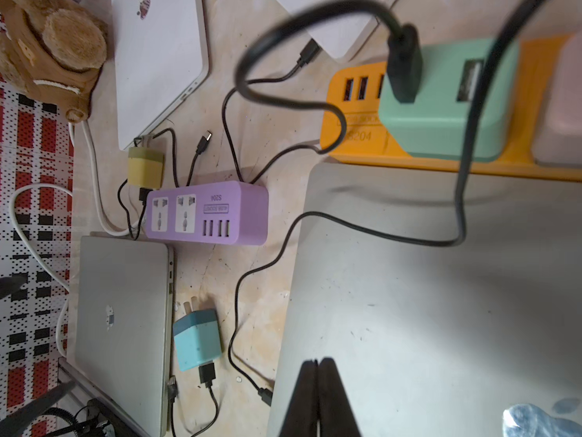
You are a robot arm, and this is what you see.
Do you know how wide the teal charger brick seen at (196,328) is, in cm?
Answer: 4.4 centimeters
